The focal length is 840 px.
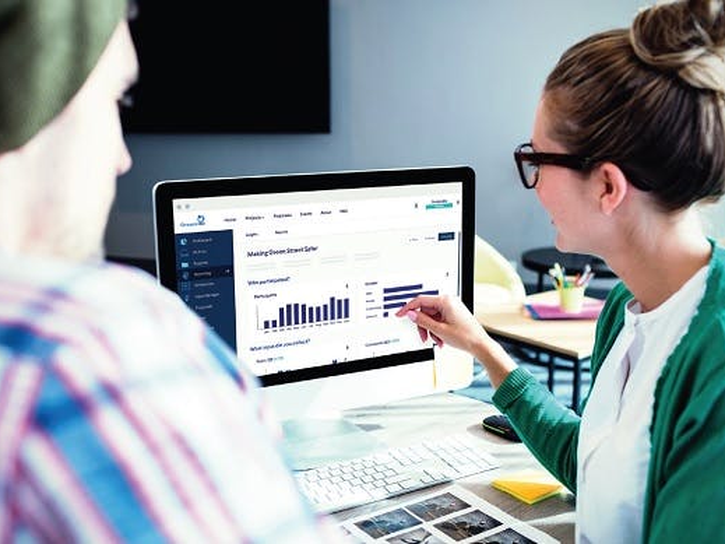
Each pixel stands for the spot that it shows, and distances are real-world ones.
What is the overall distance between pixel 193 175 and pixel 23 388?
5.74 m

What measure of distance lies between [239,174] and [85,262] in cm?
545

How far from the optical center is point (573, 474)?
1298 millimetres

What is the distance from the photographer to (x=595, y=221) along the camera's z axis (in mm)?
1196

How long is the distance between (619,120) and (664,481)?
462 mm

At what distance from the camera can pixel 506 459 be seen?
1433 mm

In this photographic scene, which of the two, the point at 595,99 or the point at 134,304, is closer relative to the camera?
the point at 134,304

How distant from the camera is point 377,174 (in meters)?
1.42

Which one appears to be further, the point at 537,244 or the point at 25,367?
the point at 537,244

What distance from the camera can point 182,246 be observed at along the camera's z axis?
1.32 meters

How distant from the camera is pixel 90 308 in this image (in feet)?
1.21

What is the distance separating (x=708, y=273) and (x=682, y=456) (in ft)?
0.82

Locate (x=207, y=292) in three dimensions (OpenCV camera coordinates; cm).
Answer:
(-25, 3, 135)

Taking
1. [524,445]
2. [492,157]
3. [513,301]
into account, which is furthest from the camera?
[492,157]

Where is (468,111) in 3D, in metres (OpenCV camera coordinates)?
(0.64, -0.97, 5.06)

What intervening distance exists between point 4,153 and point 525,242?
186 inches

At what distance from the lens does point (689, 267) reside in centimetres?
115

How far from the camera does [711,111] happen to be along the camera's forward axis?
1.07 metres

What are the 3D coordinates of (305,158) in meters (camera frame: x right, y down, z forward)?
(-0.38, -0.75, 5.53)

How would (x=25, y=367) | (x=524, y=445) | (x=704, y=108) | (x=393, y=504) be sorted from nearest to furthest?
(x=25, y=367)
(x=704, y=108)
(x=393, y=504)
(x=524, y=445)

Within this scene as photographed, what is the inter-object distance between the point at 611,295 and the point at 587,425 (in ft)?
0.80

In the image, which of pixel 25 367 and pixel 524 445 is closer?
pixel 25 367

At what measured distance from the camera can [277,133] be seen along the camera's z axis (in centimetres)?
555
